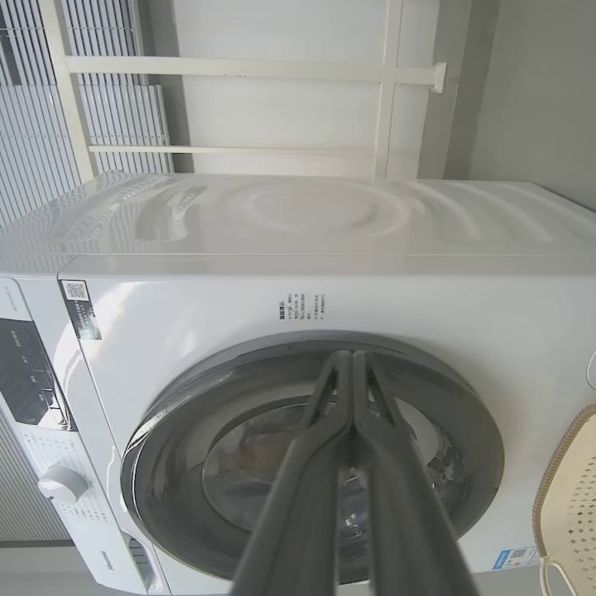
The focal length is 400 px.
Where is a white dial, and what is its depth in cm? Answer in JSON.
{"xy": [60, 485], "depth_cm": 48.3}
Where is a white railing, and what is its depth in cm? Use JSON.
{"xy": [71, 64], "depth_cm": 90.0}
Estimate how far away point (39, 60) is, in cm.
102.2
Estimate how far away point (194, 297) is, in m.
0.376
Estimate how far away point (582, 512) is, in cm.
54.1
